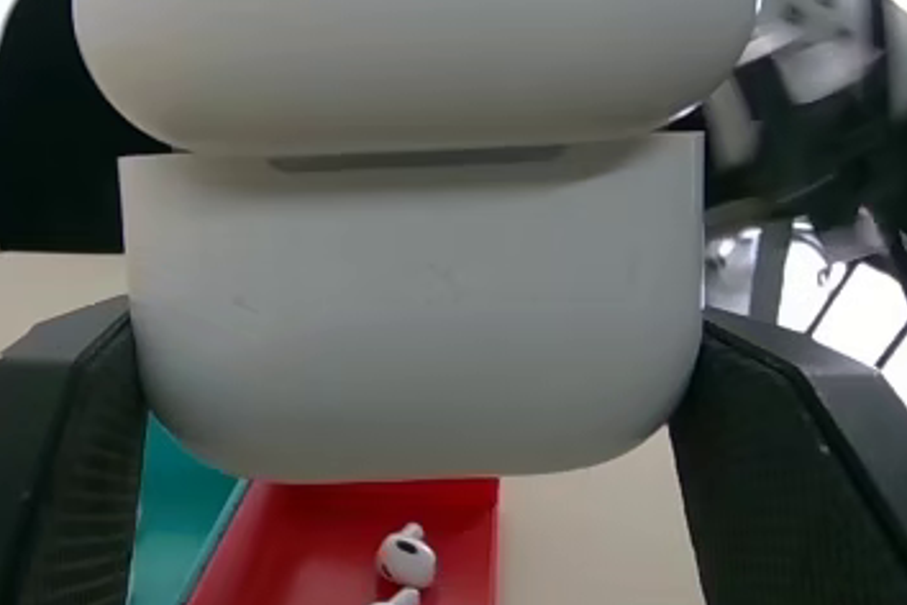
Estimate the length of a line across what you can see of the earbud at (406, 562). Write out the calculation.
Real span ≈ 2.0 cm
Edge pixels: (392, 533), (419, 588)
Apparent span = sqrt((419 - 392)^2 + (588 - 533)^2) = 61 px
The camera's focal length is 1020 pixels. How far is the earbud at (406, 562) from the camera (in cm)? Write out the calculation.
Depth = focal length * real span / apparent span = 1020 * 2.0 / 61 = 33.4 cm
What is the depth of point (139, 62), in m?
0.076
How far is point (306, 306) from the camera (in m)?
0.087
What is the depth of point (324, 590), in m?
0.348
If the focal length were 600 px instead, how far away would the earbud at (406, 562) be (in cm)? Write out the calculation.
Depth = focal length * real span / apparent span = 600 * 2.0 / 61 = 19.7 cm
